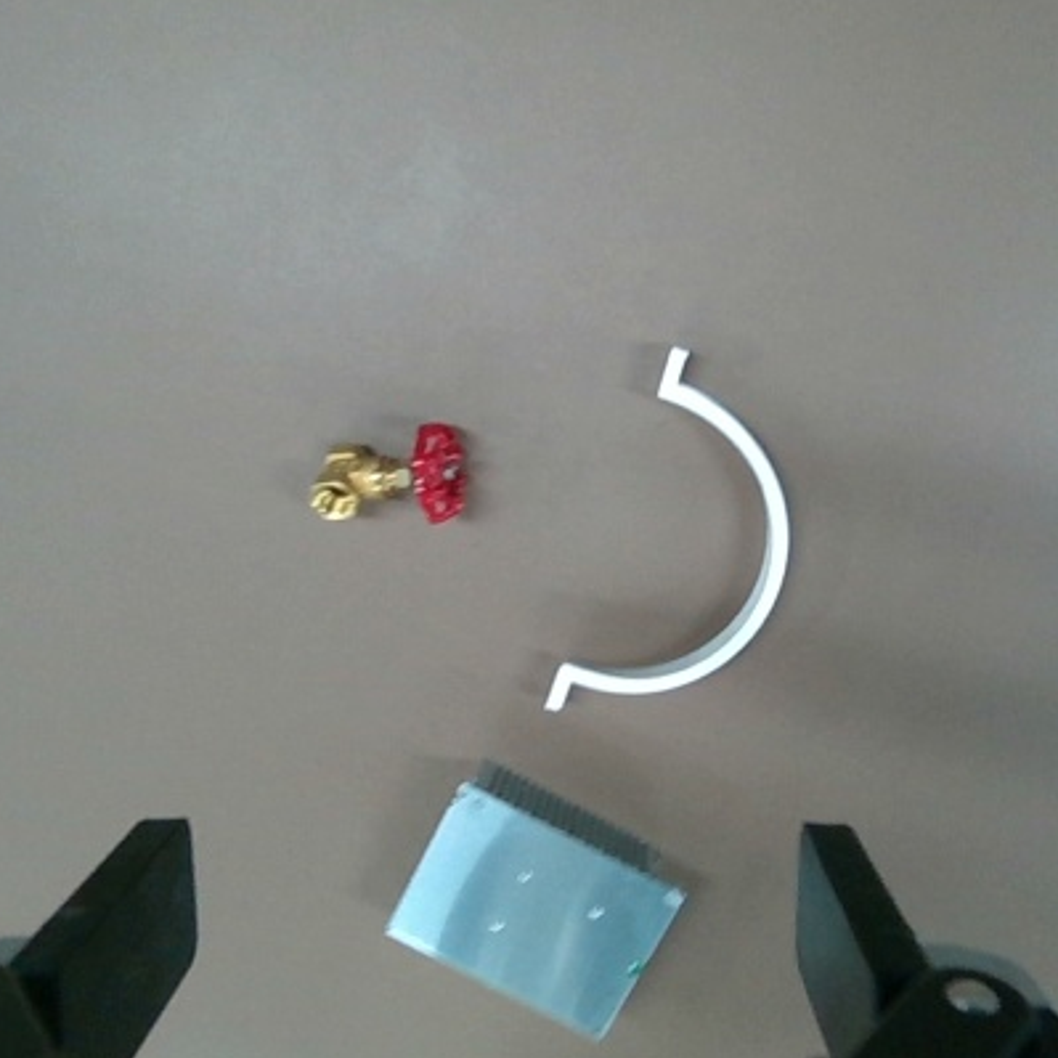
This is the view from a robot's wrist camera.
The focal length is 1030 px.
**What's the depth of the white curved bracket in this frame in cm?**
51.9

**In this image, is the grey metal box narrower than 30 cm? Return a boolean.**
True

**Give me the range from the camera to the red valve wheel. Answer in cm.**
50.6

